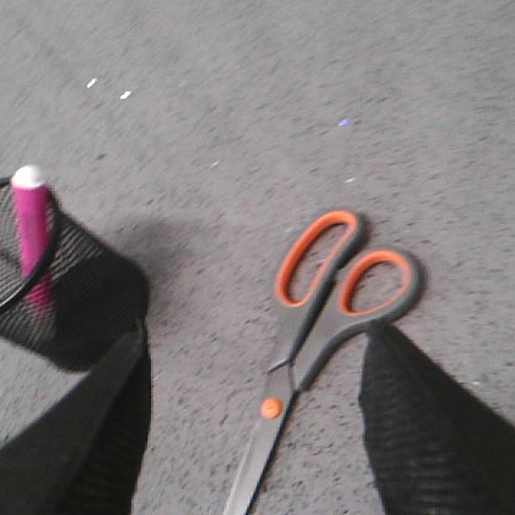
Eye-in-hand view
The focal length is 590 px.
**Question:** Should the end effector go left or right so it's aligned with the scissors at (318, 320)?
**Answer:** right

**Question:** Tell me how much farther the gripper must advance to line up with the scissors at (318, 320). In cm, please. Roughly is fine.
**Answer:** 18

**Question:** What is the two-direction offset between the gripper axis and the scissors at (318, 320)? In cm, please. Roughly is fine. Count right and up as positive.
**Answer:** 3, -10

